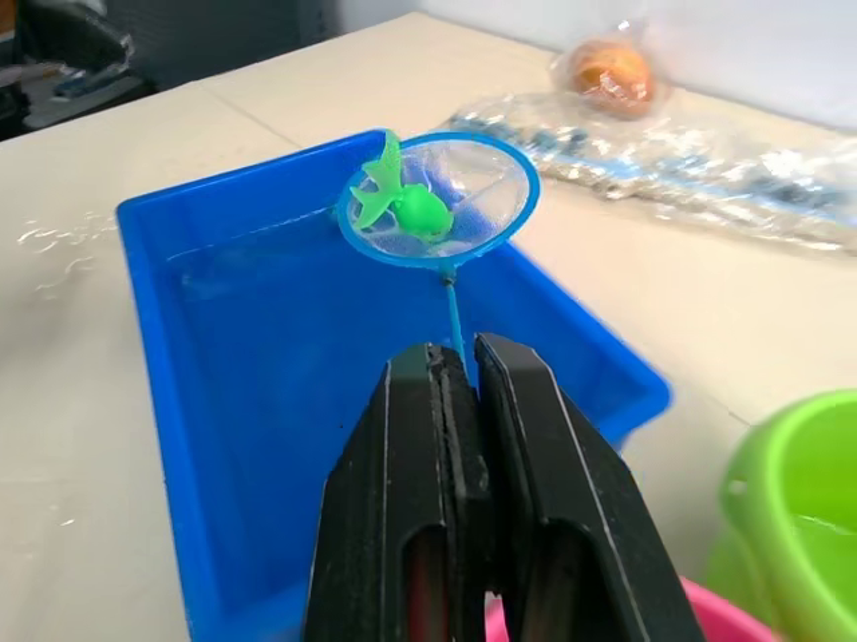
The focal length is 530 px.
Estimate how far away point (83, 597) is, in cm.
23.7
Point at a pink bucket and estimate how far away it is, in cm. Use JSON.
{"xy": [725, 622], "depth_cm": 14.5}
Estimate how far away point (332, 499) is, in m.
0.06
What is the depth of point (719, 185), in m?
0.43
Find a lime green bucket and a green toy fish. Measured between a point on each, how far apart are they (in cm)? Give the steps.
Lime green bucket: pixel (784, 561), depth ≈ 15.2 cm
Green toy fish: pixel (423, 217), depth ≈ 18.4 cm
Difference across the image ≈ 15.0 cm
Depth difference = 18.4 − 15.2 = 3.2 cm
Straight-line distance = √(difference across the image² + depth difference²) = √(15.0² + 3.2²) = 15.3 cm
